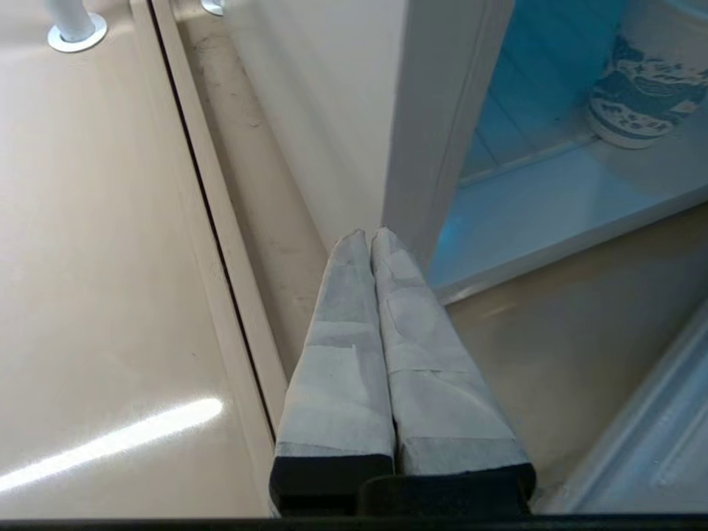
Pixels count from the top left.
Operator: Does the cup at (659, 95) fall at a range of less than 10 centimeters from the camera?
Robot: no
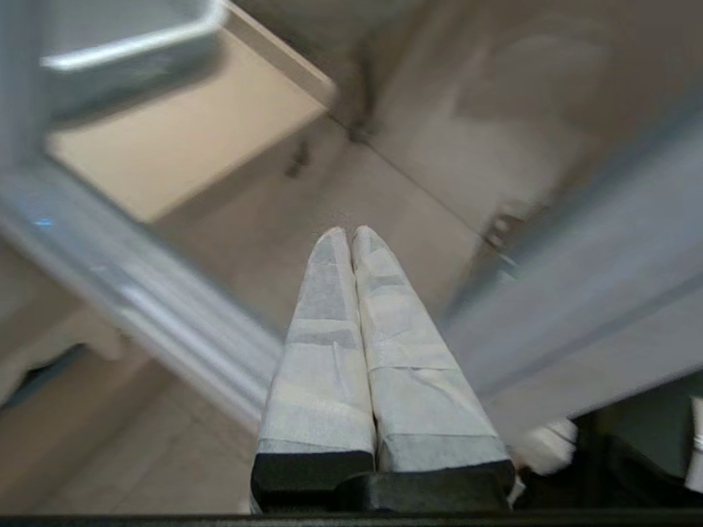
Operator: Does the point at (171, 461) fall at a range of less than 200 centimeters from the camera?
Robot: yes
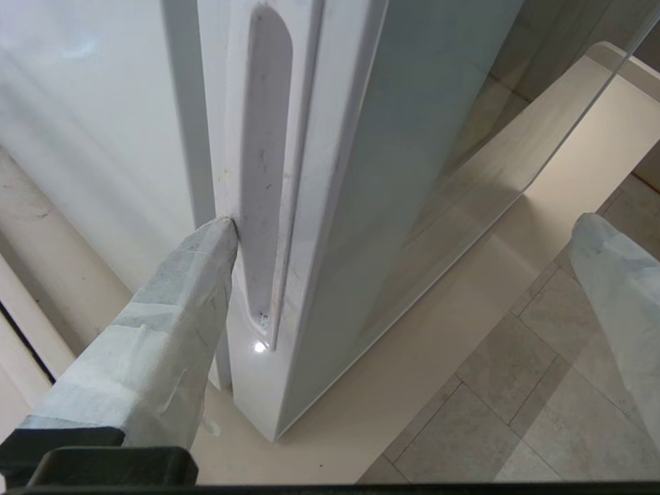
Operator: Does the point at (601, 468) fall at a range of less than 55 centimeters from the camera?
Robot: no
